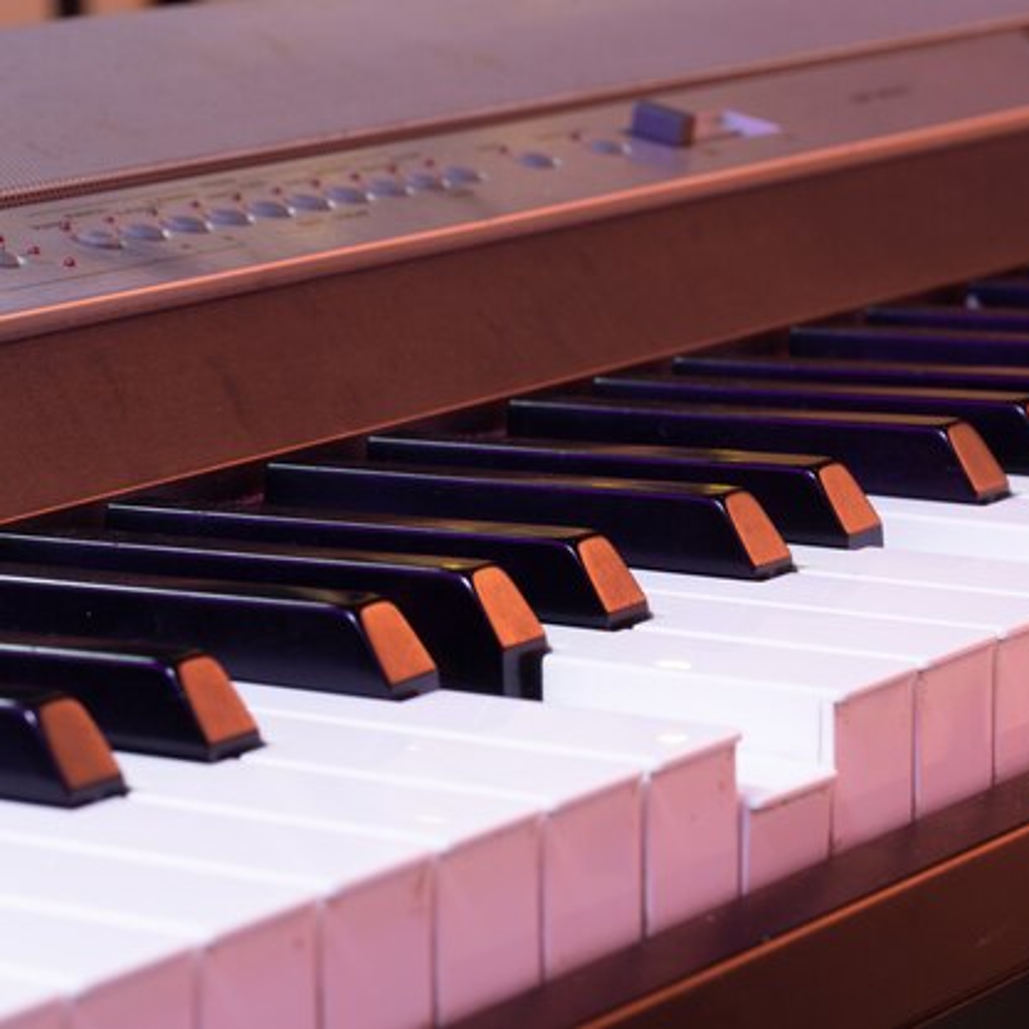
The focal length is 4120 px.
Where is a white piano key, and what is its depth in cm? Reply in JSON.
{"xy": [586, 734], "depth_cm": 56.8}
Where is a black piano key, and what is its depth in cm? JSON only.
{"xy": [512, 546], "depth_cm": 63.5}
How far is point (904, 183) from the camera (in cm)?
88.5
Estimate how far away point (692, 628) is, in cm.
61.9
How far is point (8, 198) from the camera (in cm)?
70.4
